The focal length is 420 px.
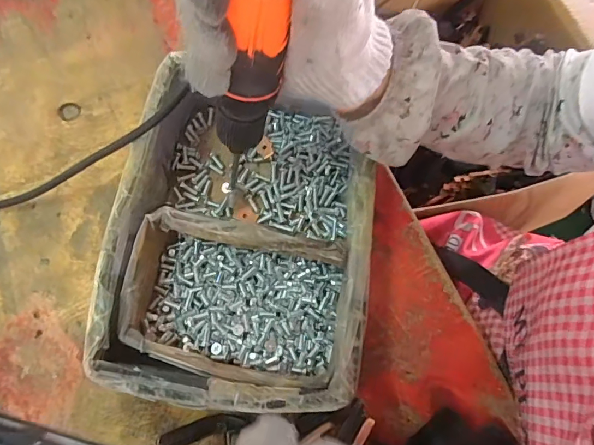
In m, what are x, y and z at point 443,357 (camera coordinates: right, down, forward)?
(0.110, 0.102, 0.321)

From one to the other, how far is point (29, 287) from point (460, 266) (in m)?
0.380

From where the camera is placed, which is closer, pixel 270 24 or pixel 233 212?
pixel 270 24

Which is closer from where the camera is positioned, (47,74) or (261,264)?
(261,264)

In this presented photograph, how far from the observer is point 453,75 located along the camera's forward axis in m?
0.257

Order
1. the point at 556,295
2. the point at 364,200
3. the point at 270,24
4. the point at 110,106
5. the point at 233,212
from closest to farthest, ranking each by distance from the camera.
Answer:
the point at 270,24
the point at 556,295
the point at 364,200
the point at 233,212
the point at 110,106

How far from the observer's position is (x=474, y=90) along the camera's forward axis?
0.270 metres

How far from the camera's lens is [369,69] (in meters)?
0.221

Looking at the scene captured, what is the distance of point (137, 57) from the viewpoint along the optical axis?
418 millimetres

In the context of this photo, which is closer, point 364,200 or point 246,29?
point 246,29

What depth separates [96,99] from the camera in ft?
1.291

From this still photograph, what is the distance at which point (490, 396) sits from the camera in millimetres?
311

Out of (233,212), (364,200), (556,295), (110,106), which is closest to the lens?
(556,295)

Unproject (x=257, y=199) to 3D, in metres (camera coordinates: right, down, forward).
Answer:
(-0.033, -0.019, 0.356)

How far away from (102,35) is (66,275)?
0.806ft

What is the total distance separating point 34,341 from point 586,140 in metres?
0.411

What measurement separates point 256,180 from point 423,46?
0.178m

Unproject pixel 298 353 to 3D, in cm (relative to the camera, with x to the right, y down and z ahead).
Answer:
(0.1, 9.1, 29.7)

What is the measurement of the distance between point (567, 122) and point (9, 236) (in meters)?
0.423

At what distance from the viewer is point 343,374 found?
257 mm

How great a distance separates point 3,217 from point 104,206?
0.080 meters

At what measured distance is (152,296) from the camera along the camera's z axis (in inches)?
12.45

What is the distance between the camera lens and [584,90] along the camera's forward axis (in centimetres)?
26.2
